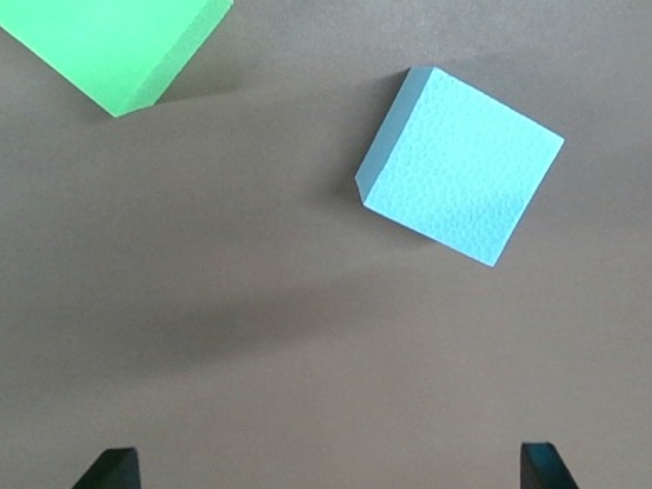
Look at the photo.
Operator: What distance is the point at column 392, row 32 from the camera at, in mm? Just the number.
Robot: 290
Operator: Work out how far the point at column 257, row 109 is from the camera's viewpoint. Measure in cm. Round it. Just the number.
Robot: 30
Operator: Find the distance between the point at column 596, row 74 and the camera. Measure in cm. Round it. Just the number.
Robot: 30
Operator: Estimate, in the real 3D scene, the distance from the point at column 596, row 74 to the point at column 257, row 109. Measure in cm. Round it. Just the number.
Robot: 16
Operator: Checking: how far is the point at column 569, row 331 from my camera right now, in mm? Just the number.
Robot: 333
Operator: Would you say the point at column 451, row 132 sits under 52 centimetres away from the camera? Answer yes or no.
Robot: yes
